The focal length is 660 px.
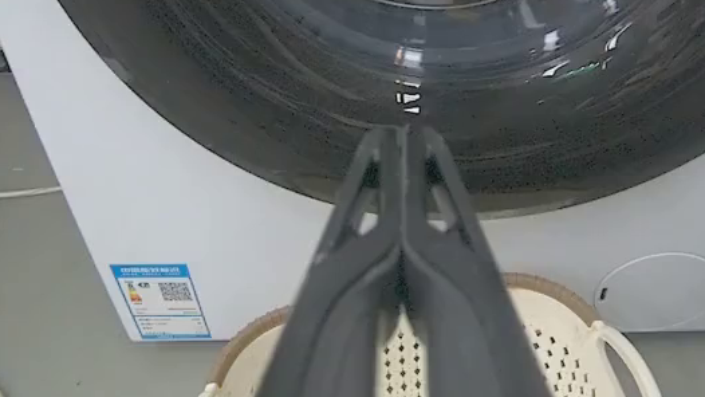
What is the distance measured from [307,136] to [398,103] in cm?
6.5

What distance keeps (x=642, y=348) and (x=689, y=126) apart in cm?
32.7

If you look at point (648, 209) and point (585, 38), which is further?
point (648, 209)

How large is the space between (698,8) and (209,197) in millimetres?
379

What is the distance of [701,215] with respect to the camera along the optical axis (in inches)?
20.34

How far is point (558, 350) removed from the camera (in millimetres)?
534

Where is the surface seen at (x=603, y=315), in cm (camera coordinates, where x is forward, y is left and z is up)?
(61.6, -23.7, -11.1)

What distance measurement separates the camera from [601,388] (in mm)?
498

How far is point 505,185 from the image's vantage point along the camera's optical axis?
45.4cm

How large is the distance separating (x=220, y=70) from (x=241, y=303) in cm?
27.3

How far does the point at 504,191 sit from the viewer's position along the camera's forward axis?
1.499ft

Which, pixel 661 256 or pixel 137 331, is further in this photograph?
pixel 137 331

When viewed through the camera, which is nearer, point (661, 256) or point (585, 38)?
point (585, 38)

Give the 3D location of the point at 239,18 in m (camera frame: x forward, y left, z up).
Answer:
(0.414, 0.073, 0.115)

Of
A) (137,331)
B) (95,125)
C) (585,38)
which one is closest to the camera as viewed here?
(585,38)

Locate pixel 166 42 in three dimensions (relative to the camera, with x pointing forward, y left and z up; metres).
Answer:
(0.407, 0.115, 0.097)

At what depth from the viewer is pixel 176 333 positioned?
66.3 centimetres

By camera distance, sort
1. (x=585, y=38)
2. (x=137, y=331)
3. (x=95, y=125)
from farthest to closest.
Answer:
(x=137, y=331) → (x=95, y=125) → (x=585, y=38)

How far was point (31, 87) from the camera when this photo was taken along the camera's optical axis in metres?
0.471

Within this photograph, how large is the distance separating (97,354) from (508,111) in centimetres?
50.7

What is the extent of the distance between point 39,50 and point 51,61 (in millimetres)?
10

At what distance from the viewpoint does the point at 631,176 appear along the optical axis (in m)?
0.434

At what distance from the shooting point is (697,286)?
57.9cm
